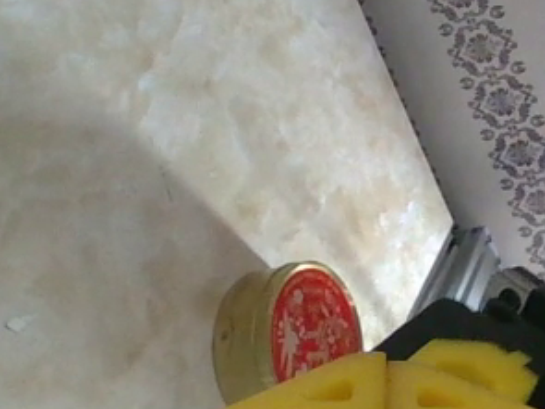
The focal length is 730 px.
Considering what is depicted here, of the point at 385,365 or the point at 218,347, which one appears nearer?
the point at 385,365

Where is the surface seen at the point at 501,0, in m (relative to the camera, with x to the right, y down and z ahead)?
(0.220, -0.195, 0.665)

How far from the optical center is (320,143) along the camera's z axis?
563 millimetres

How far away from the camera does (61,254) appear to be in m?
0.36

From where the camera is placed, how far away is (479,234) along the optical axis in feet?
2.55

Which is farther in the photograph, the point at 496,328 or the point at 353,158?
the point at 353,158

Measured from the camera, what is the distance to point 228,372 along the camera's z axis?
0.42 metres

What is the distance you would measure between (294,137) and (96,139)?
0.591 ft

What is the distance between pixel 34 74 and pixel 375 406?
328mm

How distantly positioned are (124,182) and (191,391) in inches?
4.63

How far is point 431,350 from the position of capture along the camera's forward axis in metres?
0.14

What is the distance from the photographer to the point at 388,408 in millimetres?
78

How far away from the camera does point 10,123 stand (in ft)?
1.17

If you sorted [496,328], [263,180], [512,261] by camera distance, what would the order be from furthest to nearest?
[512,261] → [263,180] → [496,328]

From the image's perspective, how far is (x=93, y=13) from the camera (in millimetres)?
406

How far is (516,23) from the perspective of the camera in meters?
0.67

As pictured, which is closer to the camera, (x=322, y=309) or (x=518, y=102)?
(x=322, y=309)

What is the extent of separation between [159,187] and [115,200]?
0.110 ft

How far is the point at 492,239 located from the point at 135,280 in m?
0.51

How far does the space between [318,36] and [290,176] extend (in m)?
0.14

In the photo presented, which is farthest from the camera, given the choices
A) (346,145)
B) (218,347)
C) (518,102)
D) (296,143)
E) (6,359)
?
(518,102)

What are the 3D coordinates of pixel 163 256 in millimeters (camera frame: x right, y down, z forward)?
(-58, 27, 414)

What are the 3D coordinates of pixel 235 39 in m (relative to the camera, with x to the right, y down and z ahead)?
(-0.025, -0.114, 0.503)
